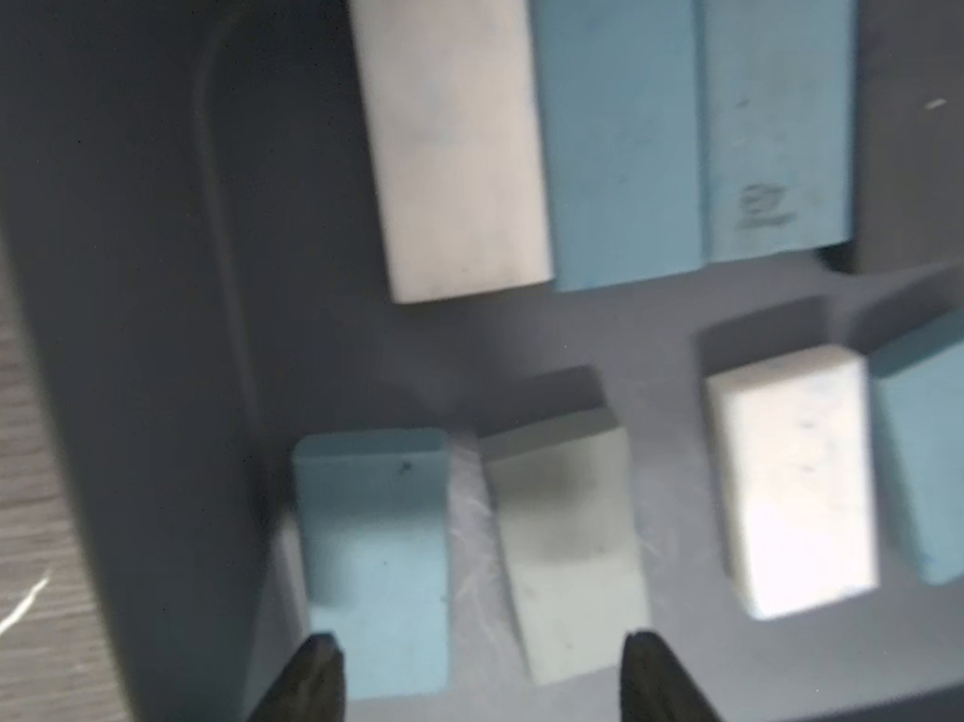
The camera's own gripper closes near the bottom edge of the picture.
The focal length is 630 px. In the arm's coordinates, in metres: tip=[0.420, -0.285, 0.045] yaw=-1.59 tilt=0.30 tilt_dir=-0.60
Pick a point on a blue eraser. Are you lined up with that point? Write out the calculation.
Blue eraser: pixel (373, 557)
Spot straight below the gripper: (456, 608)
Gap right in the image ≈ -0.014 m
Gap up in the image ≈ 0.011 m
Image right, in the arm's axes = (cos(yaw), sin(yaw)) = (cos(-1.59), sin(-1.59)) = (-0.019, -1.000)
Image up, in the arm's axes = (-sin(yaw), cos(yaw)) = (1.000, -0.019)
Move = gap right × image right + gap up × image up = -0.014 × (-0.019, -1.000) + 0.011 × (1.000, -0.019) = (0.011, 0.014) m
New position = tip + move = (0.420, -0.285) + (0.011, 0.014) = (0.431, -0.271) m
Distance to move = √(0.011² + 0.014²) = 0.018 m
Lined up (within 0.02 m)? 0.018 < 0.02, so yes
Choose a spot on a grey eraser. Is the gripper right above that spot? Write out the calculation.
Grey eraser: pixel (567, 548)
Spot straight below the gripper: (456, 608)
Gap right in the image ≈ 0.021 m
Gap up in the image ≈ 0.008 m
Image right, in the arm's axes = (cos(yaw), sin(yaw)) = (cos(-1.59), sin(-1.59)) = (-0.019, -1.000)
Image up, in the arm's axes = (-sin(yaw), cos(yaw)) = (1.000, -0.019)
Move = gap right × image right + gap up × image up = 0.021 × (-0.019, -1.000) + 0.008 × (1.000, -0.019) = (0.008, -0.021) m
New position = tip + move = (0.420, -0.285) + (0.008, -0.021) = (0.428, -0.306) m
Distance to move = √(0.008² + (-0.021)²) = 0.022 m
Lined up (within 0.02 m)? 0.022 ≥ 0.02, so no
